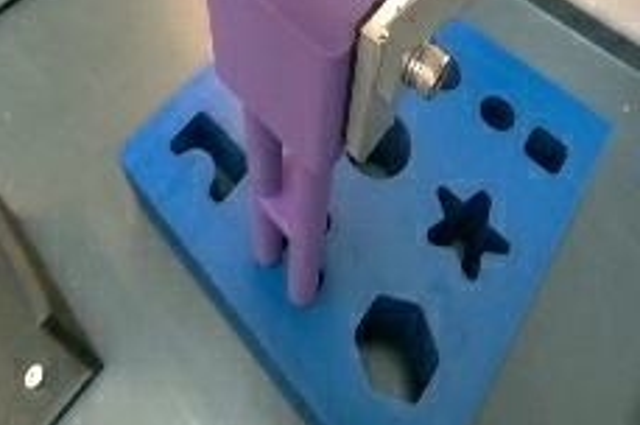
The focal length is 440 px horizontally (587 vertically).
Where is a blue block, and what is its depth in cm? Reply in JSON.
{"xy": [454, 331], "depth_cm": 22.9}
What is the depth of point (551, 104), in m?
0.287
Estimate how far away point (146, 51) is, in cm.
39.4
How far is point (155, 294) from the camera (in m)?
0.296
